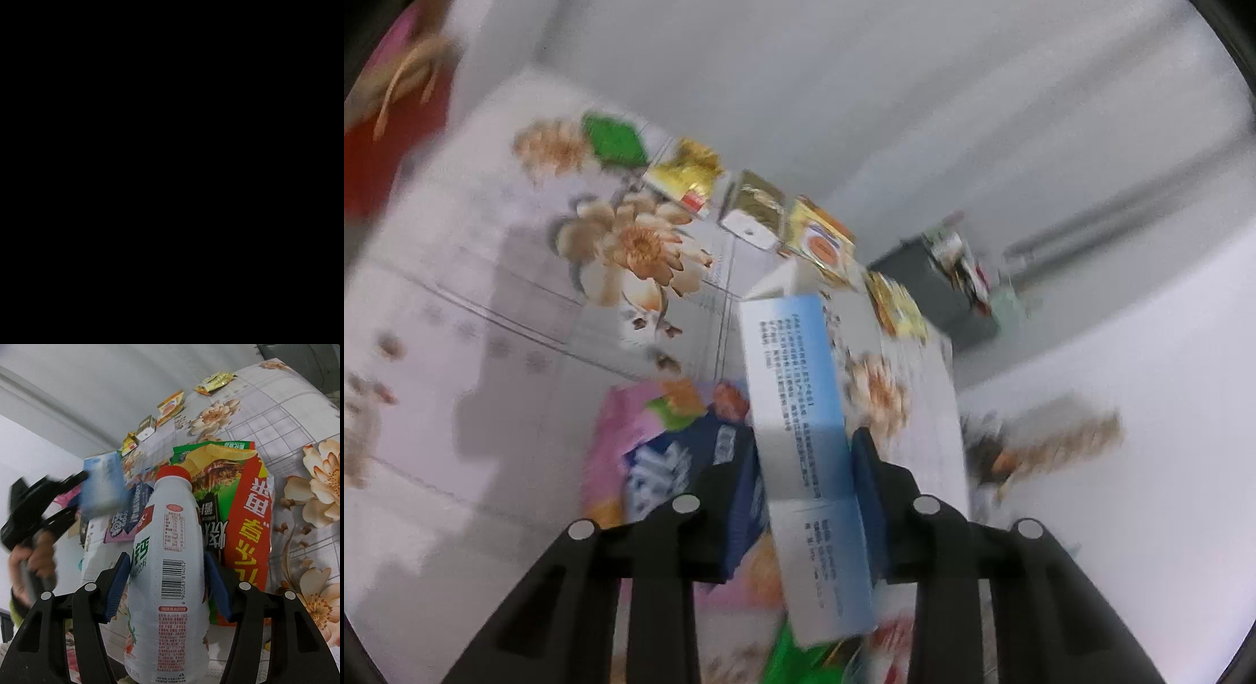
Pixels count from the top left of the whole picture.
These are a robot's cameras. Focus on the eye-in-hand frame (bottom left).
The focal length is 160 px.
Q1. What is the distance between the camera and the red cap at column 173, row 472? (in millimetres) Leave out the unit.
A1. 160

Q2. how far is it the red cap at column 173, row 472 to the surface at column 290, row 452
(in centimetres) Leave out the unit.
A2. 12.9

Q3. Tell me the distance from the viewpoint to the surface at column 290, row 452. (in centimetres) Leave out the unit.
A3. 12.8

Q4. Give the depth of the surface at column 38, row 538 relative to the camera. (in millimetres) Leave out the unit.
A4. 175

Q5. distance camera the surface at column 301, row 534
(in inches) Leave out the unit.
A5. 3.9

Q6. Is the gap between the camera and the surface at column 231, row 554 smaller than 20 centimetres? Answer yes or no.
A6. yes

